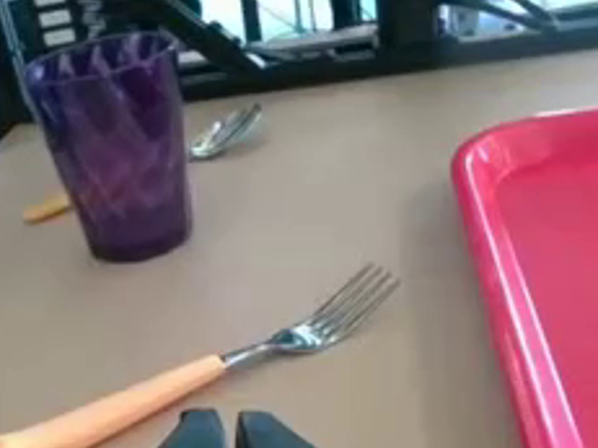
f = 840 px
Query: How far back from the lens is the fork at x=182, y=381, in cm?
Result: 36.1 centimeters
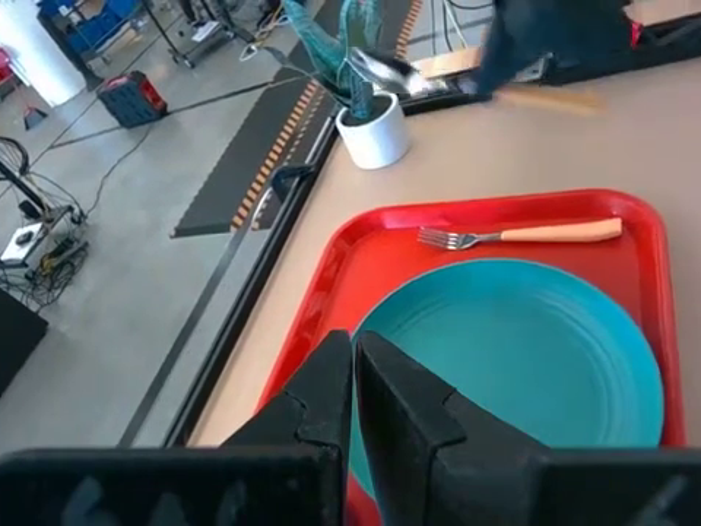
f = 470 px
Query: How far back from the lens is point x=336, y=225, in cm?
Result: 67.4 centimeters
